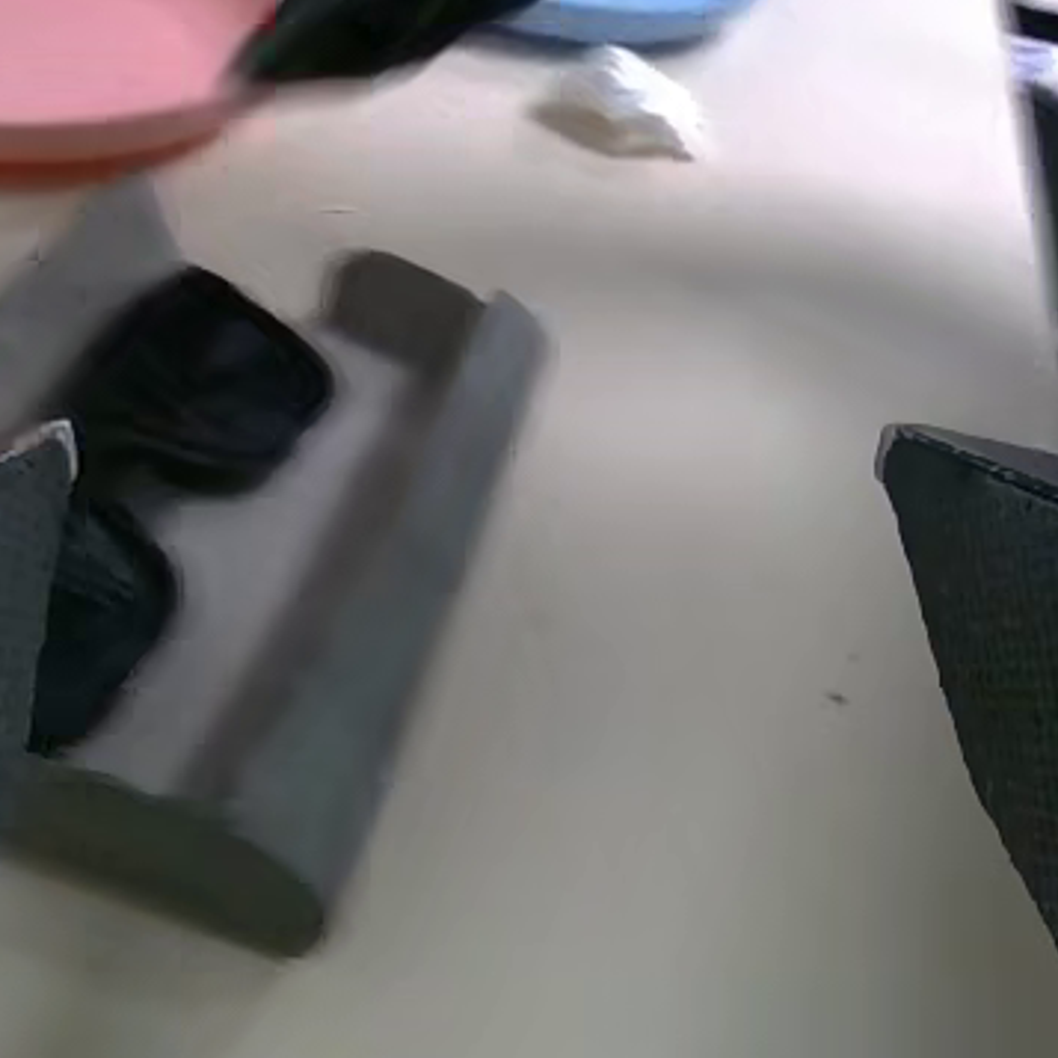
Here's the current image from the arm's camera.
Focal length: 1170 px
camera depth of the small white scrap at [623, 99] (centimeters): 40.8
object length the small white scrap at [623, 99] (centimeters): 5.9
width (the small white scrap at [623, 99]) (centimeters): 3.5
